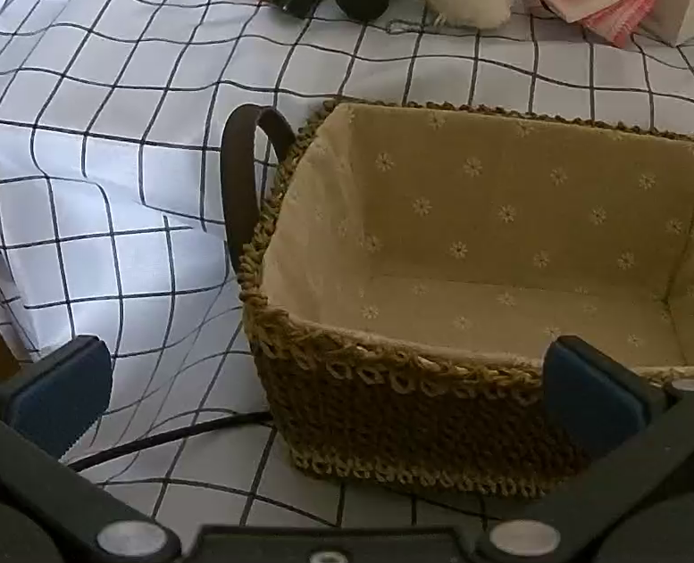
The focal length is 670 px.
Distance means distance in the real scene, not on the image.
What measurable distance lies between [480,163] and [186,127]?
152mm

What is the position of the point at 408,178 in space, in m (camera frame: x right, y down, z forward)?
(0.031, -0.052, 0.333)

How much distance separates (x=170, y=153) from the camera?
0.328 m

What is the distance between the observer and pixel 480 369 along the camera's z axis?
7.06 inches

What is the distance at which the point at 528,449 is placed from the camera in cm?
19.8

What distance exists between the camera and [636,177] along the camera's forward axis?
320mm

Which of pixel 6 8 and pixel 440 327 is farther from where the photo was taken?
pixel 6 8

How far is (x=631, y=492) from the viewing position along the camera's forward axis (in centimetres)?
6.9

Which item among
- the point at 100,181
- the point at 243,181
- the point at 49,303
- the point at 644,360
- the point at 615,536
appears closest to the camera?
the point at 615,536

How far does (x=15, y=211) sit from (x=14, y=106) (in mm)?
62

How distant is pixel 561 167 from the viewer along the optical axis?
323mm

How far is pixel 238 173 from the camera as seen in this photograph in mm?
229

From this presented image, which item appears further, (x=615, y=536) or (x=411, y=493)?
(x=411, y=493)

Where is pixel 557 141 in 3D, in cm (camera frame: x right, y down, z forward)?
(10.7, -6.9, 31.9)

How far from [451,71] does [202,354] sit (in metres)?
0.192

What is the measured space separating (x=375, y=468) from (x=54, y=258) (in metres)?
0.244

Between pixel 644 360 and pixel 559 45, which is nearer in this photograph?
pixel 644 360

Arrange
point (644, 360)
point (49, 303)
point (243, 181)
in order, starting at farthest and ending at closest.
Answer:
point (49, 303) > point (644, 360) > point (243, 181)

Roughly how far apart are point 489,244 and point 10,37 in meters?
0.330

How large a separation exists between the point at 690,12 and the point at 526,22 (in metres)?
0.108

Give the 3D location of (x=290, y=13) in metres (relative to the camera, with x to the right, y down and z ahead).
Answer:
(-0.033, -0.155, 0.364)

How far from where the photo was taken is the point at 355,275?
1.088 ft

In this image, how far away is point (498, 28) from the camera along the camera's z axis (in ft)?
1.218
